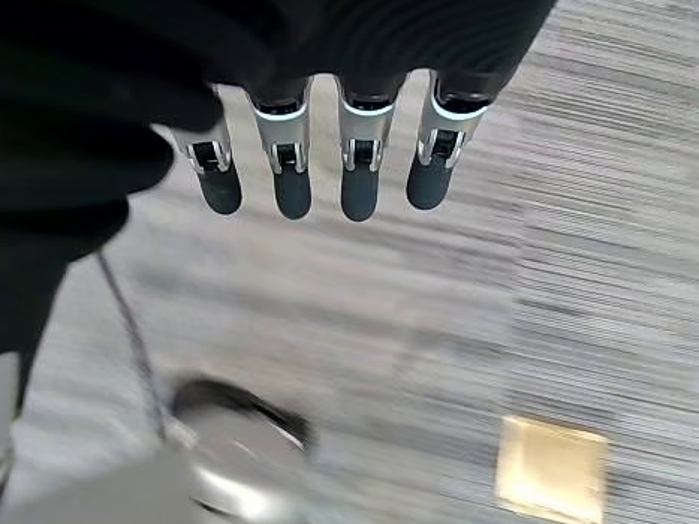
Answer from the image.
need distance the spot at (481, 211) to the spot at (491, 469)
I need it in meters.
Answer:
0.299 meters
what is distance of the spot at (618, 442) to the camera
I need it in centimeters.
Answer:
54.6 centimeters
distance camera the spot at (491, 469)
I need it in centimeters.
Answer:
52.3 centimeters
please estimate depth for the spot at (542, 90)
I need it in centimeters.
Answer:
64.7 centimeters
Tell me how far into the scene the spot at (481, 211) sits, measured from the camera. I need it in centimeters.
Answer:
58.6 centimeters
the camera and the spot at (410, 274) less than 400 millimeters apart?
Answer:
No
